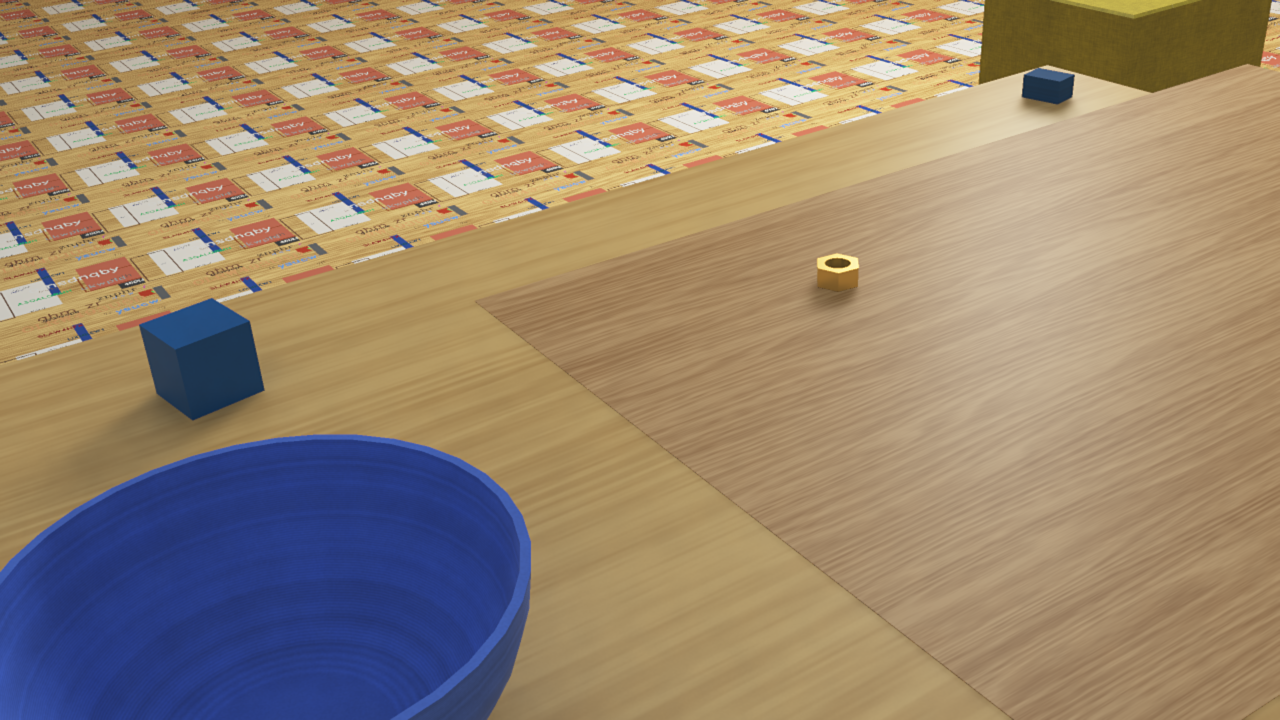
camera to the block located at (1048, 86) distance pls 85.7 cm or so.
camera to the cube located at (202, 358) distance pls 54.9 cm or so.
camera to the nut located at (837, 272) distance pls 62.6 cm or so.
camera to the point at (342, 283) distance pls 66.9 cm or so.
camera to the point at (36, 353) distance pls 200.5 cm or so.
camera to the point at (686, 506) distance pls 48.2 cm or so.
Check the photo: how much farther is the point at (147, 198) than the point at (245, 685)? Estimated 216.2 cm.
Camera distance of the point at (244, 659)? Depth: 41.0 cm.
